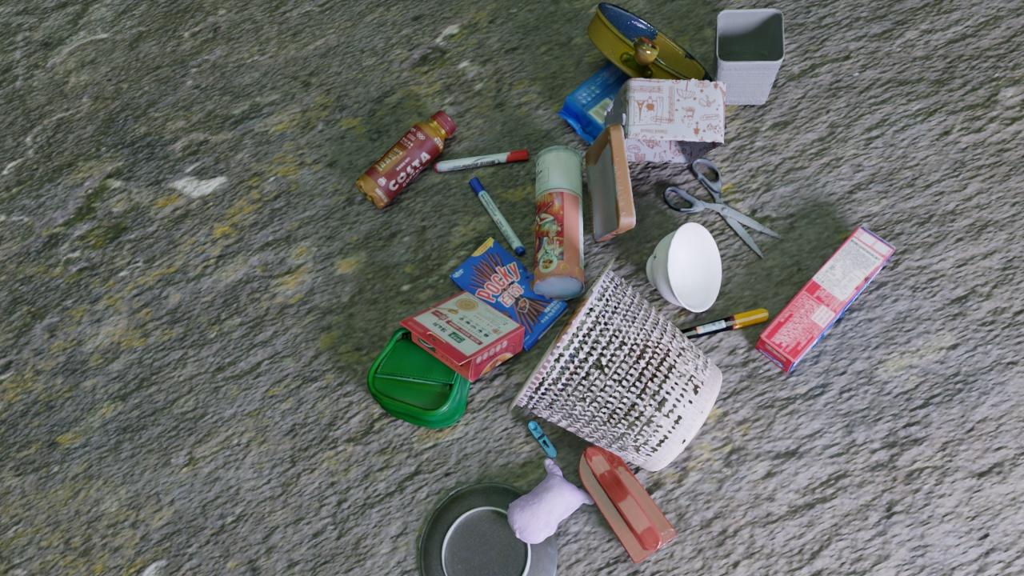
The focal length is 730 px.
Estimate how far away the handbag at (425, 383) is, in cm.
99.5
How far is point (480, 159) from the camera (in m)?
1.116
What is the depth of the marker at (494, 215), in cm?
108.7
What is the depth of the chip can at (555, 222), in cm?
102.4
